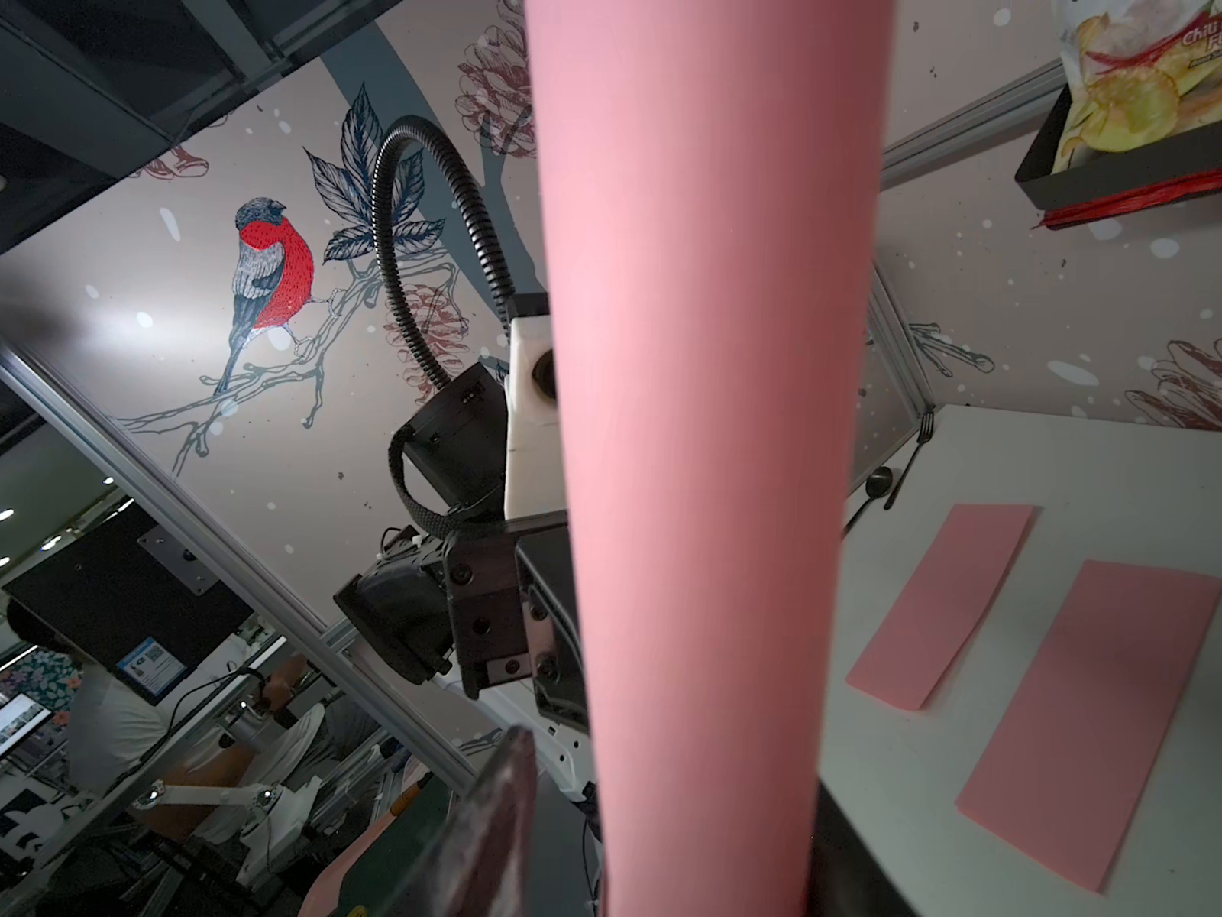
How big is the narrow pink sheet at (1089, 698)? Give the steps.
Real size ≈ 29.6 cm
Endpoints: (1025, 852), (1145, 567)
Size in the image = √((1145 - 1025)² + (852 - 567)²) = 309 px
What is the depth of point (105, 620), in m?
0.71
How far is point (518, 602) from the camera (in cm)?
19.5
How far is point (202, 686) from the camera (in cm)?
79.4
